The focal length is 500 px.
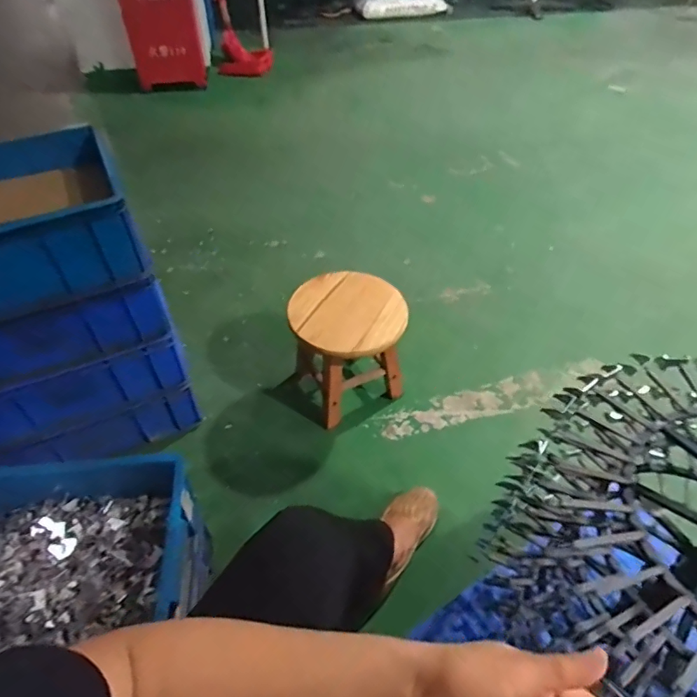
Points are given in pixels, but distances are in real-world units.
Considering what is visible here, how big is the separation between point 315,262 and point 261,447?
0.733 meters

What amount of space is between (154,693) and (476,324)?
1.146m

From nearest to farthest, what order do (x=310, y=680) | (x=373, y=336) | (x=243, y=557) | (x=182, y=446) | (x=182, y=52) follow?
(x=310, y=680), (x=243, y=557), (x=373, y=336), (x=182, y=446), (x=182, y=52)

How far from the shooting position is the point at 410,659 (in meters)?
0.328

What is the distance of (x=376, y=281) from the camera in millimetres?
1056

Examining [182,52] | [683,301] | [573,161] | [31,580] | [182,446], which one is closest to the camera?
[31,580]

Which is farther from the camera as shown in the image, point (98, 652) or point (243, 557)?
point (243, 557)

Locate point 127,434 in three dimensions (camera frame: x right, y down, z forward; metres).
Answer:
(-0.464, 0.180, 1.043)

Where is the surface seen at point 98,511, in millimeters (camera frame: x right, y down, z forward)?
(-367, 239, 730)

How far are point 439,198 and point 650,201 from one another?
0.713 m

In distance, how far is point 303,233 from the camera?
5.330ft

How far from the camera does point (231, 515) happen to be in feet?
3.201

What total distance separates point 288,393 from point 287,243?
2.020 ft

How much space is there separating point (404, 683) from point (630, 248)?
5.679 feet

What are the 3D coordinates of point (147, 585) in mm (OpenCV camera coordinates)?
(-282, 332, 696)

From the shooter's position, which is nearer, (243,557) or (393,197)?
(243,557)

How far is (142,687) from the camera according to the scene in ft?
1.110

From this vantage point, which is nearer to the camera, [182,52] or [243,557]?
[243,557]

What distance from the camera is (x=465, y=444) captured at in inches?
40.67

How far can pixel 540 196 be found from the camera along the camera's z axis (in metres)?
1.741

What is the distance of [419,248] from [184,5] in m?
1.432

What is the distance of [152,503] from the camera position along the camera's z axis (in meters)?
0.759

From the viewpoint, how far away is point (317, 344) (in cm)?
97.1
